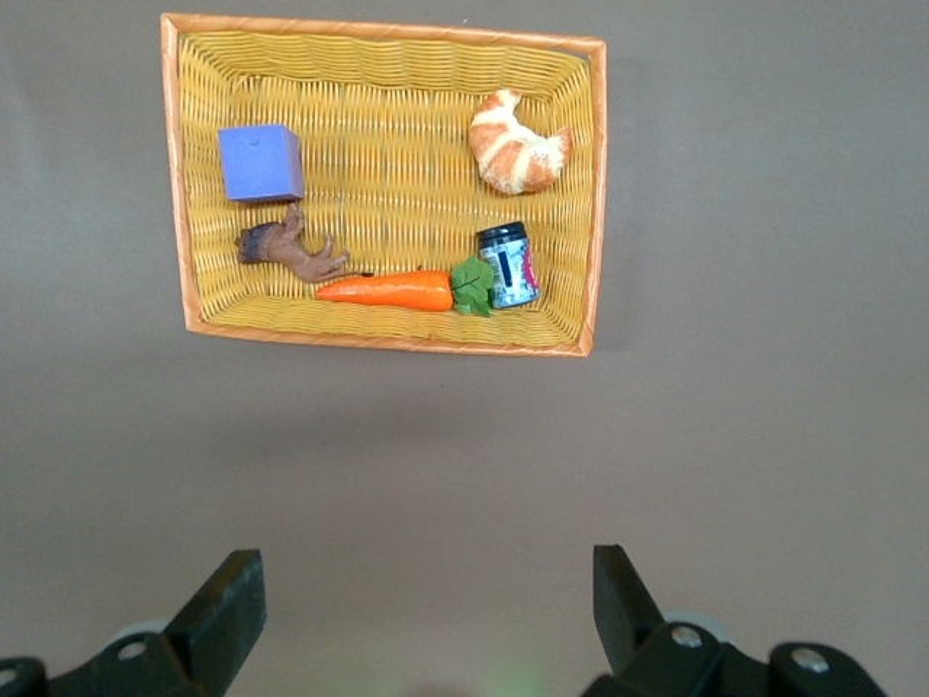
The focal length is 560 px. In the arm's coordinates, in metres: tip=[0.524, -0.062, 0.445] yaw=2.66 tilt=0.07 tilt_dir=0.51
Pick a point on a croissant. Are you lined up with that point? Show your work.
Croissant: at (520, 160)
Going straight down, the gripper lands at: (467, 344)
Offset right in the picture: about 0.051 m
Offset up in the picture: about 0.171 m
Picture right, in the arm's axes = (cos(yaw), sin(yaw)) = (cos(2.66), sin(2.66)) = (-0.886, 0.463)
Picture up, in the arm's axes = (-sin(yaw), cos(yaw)) = (-0.463, -0.886)
Move = offset right * picture right + offset up * picture up = 0.051 * (-0.886, 0.463) + 0.171 * (-0.463, -0.886) = (-0.124, -0.128) m
New position = tip + move = (0.524, -0.062) + (-0.124, -0.128) = (0.400, -0.190) m
Length of the move = sqrt((-0.124)^2 + (-0.128)^2) = 0.178 m
Lined up (within 0.02 m)? 0.178 >= 0.02, so no
